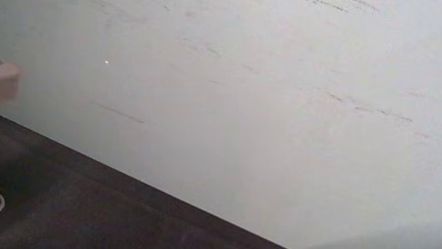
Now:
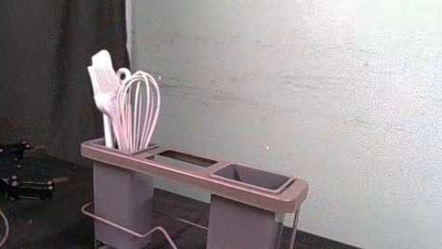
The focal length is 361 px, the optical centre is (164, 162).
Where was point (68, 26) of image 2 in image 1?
out of view
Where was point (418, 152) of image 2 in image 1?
[258, 96]
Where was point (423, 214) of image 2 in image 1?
[249, 162]
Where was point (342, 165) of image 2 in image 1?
[182, 97]
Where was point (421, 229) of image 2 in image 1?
[244, 177]
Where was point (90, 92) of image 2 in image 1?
out of view
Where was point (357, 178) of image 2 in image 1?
[195, 115]
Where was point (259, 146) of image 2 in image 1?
[98, 58]
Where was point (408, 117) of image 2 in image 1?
[257, 55]
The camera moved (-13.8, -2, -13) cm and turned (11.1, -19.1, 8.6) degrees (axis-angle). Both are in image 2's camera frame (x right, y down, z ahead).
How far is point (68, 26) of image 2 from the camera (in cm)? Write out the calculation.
In image 1: out of view, so can't triangulate
Estimated depth: about 91.2 cm
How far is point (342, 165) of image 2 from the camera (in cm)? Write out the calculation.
In image 1: (182, 97)
Lens distortion: small
With the camera's turn undone = (182, 97) rotated by (-11.1, 19.1, -8.6) degrees = (302, 154)
Parallax in x = 302 - 342 = -40 px
Pixels from centre = 302 - 164 = 138 px
Depth = (focal length * move right - pixels from centre * move ahead) / parallax = (361 * (-13.8) - 138 * (-13)) / (-40) = (-4981.8 - (-1794)) / (-40) = -3187.8 / (-40) = 79.7 cm
